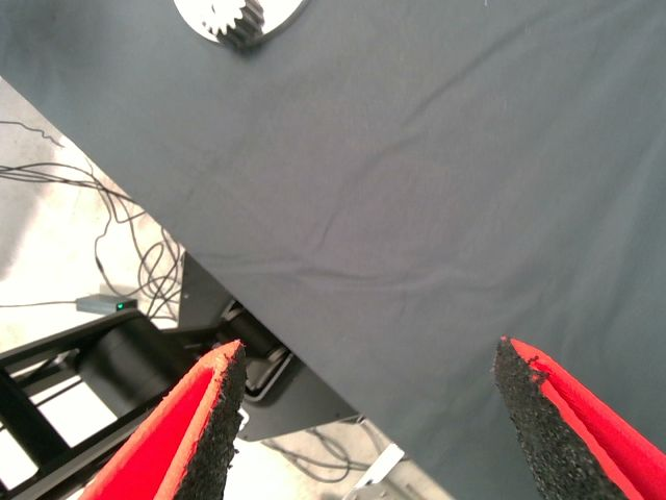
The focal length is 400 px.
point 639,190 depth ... 232 mm
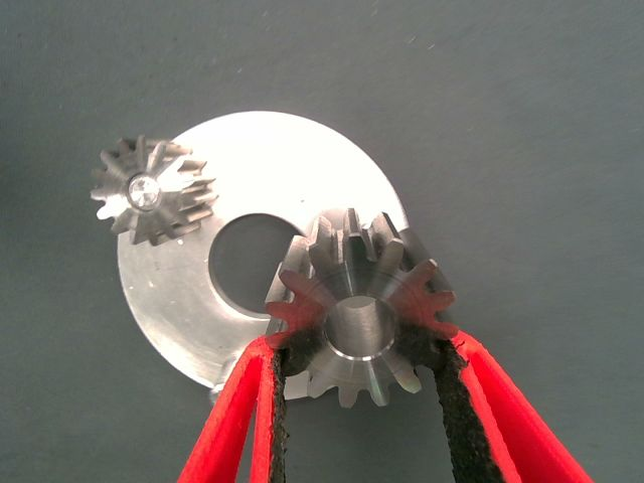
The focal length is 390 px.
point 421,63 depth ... 165 mm
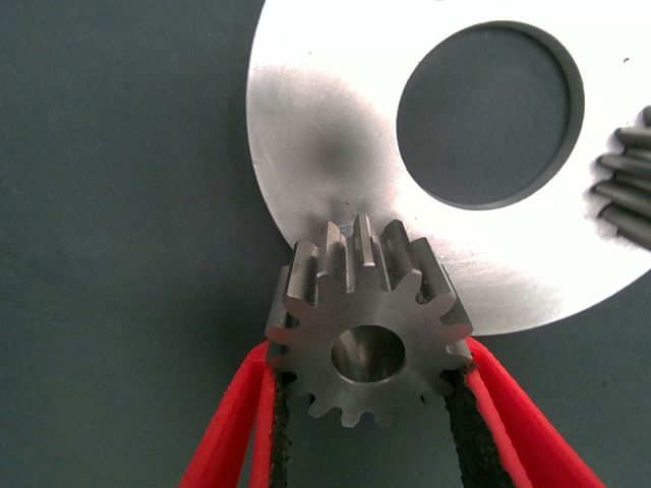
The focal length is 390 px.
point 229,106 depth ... 116 mm
